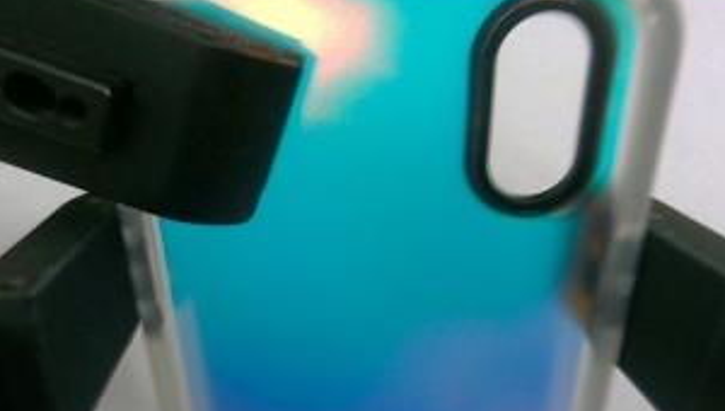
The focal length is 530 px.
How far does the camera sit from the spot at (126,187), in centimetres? 6.3 cm
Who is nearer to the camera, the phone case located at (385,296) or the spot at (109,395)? the phone case located at (385,296)
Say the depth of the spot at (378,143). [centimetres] 7.8 cm
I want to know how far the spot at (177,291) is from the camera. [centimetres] 8.4 cm
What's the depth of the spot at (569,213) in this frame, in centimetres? 8.4 cm
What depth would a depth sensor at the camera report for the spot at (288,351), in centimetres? 9.0 cm
